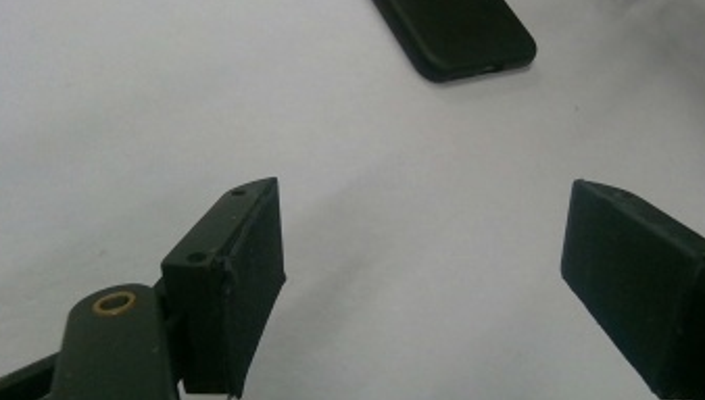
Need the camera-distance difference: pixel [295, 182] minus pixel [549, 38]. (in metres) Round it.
-0.09m
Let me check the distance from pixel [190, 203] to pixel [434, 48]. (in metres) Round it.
0.13m
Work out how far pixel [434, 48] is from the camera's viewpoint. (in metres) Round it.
0.22m
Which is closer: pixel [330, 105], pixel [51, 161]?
pixel [51, 161]
